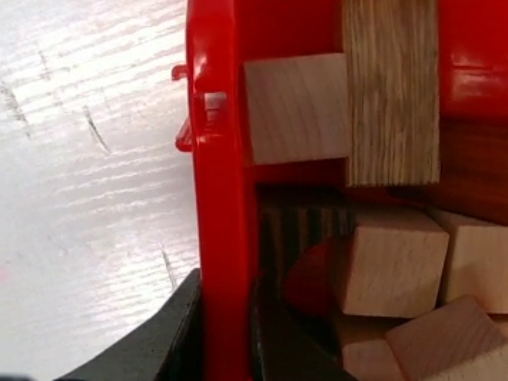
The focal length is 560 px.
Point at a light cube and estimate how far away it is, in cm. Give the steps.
Location: (296, 108)
Edges: (293, 58), (303, 161)
Size in pixels = √((303 − 293)² + (161 − 58)²) = 103 px
Physical size ≈ 2.8 cm
Distance = focal length × physical size ÷ size in pixels = 560 × 2.8 ÷ 103 = 15.2 cm
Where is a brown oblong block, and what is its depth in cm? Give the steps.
Location: (389, 82)
Edges: (347, 88), (438, 87)
Size in pixels = √((438 − 347)² + (88 − 87)²) = 91 px
Physical size ≈ 2.6 cm
Distance = focal length × physical size ÷ size in pixels = 560 × 2.6 ÷ 91 = 16.0 cm
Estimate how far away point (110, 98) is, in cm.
19.4
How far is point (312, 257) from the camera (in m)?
0.184
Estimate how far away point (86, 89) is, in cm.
19.3
